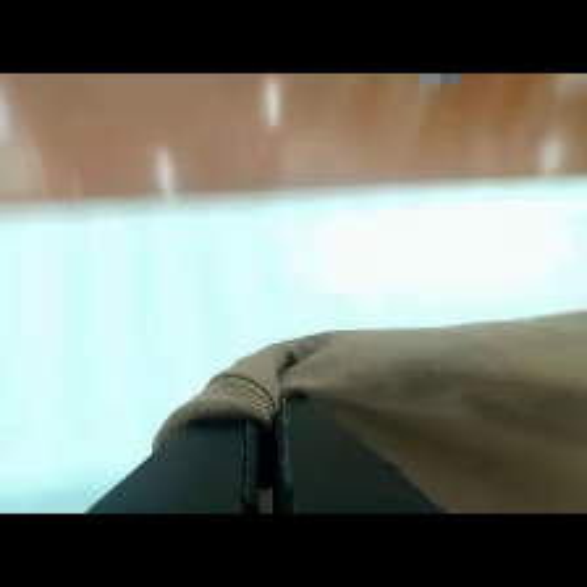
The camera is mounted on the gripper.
Checking the spot at (61, 488) against the spot at (389, 307), the farther from the camera turns out to be the spot at (389, 307).
Checking the spot at (93, 349) against the spot at (441, 273), the farther from the camera turns out to be the spot at (441, 273).
The spot at (103, 478) is at a depth of 609 mm.
The depth of the spot at (37, 365) is 667 mm.
The estimated depth of the spot at (148, 352) from the camera is 692 mm.
A string stretched from the spot at (389, 307) to the spot at (93, 349) would measure 347 mm.
